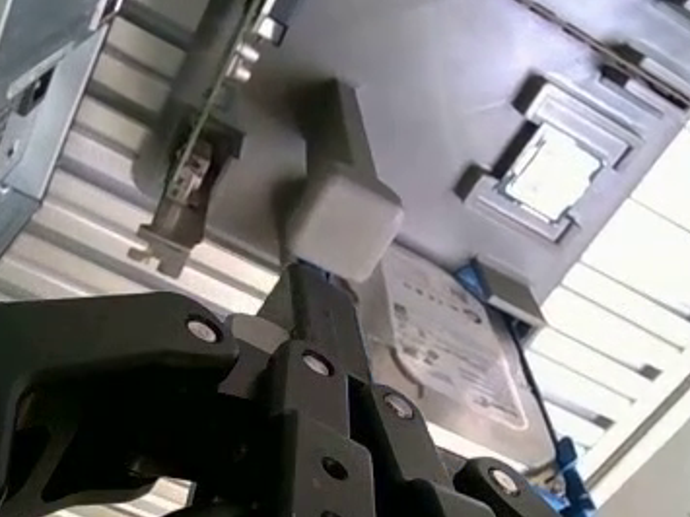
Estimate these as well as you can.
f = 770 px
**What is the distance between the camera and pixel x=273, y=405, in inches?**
4 in.

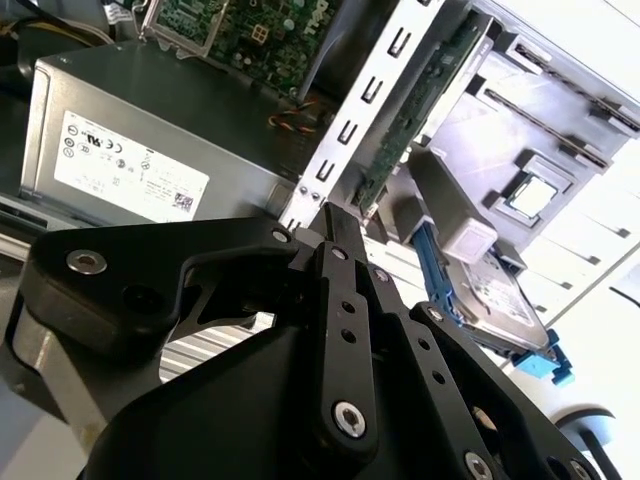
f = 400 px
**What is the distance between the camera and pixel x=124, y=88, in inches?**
8 in.

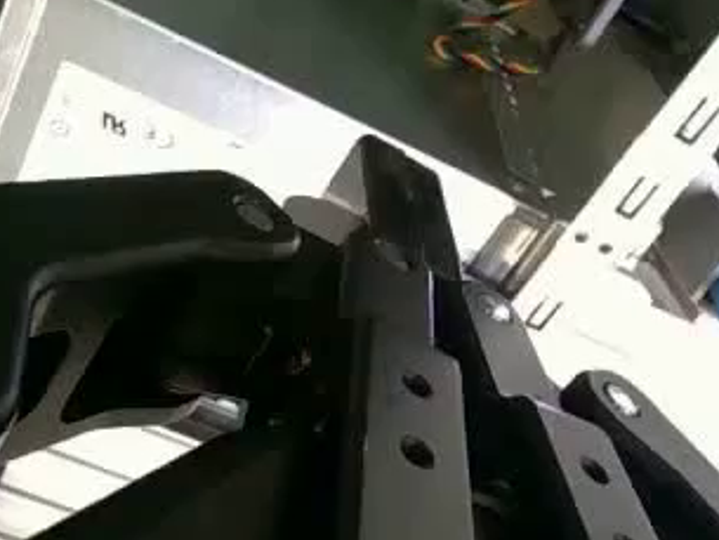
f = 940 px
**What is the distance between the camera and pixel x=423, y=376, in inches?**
4 in.

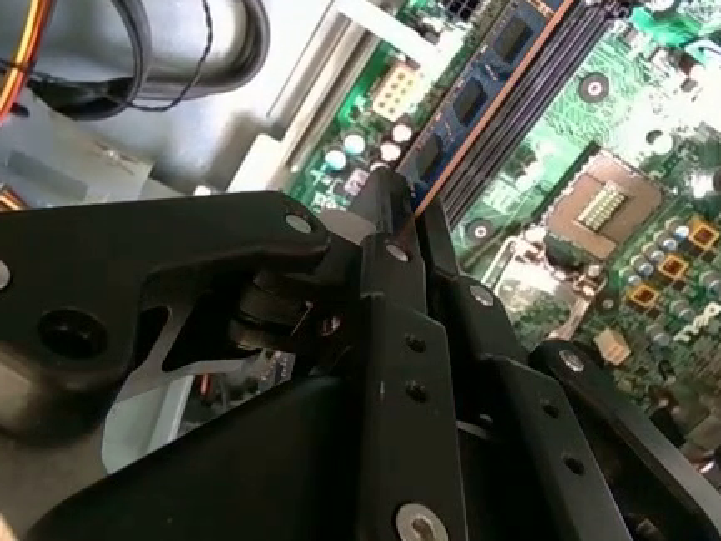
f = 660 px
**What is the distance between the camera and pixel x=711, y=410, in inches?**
13 in.

